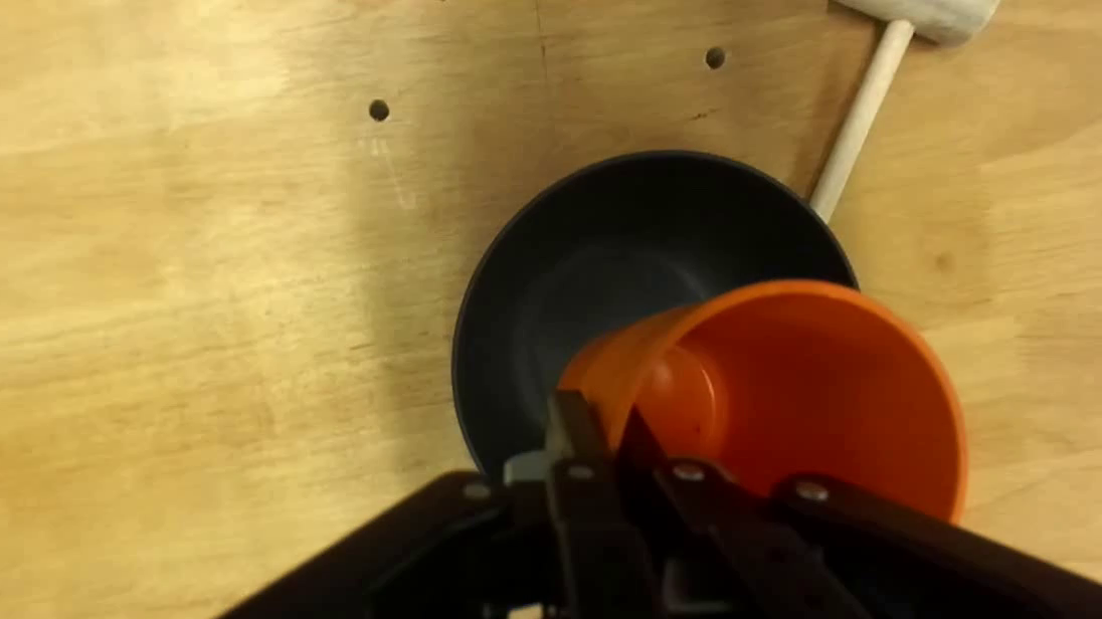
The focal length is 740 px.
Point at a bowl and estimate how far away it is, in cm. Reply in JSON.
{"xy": [620, 222], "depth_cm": 34.3}
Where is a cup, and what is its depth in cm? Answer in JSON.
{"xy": [832, 401], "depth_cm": 19.5}
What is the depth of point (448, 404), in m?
0.379
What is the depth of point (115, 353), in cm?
37.3
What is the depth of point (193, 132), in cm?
35.7
